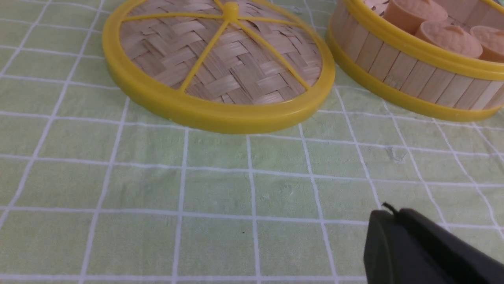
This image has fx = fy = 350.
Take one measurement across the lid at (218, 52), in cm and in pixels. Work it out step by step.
Physical size: about 18.6 cm
Edge pixels: (125, 52), (319, 52)
Size in pixels = 319 - 125 = 194 px
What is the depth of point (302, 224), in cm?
23.6
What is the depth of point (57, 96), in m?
0.27
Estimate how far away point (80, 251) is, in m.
0.19
